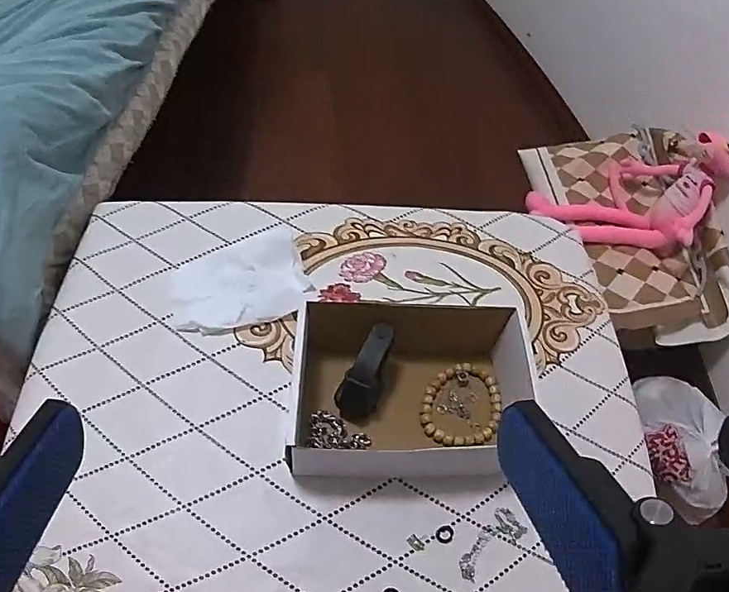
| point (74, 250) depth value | 51.1cm |
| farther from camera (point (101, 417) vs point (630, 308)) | point (630, 308) |
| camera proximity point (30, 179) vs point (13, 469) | point (13, 469) |
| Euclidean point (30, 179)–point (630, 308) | 88.8cm |
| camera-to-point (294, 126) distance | 137.8cm |
